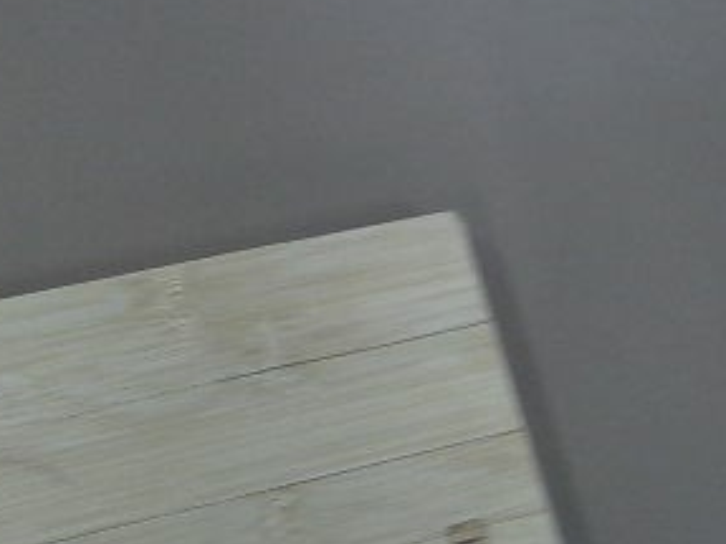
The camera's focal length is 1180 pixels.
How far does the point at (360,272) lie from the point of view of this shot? About 329mm.
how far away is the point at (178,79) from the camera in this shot About 342mm.
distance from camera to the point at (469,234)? About 345mm.
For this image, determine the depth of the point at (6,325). About 310mm.
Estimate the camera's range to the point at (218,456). About 311mm.
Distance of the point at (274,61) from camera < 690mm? Yes.
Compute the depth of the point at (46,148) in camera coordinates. About 332mm.
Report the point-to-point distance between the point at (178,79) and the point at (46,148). About 42mm.
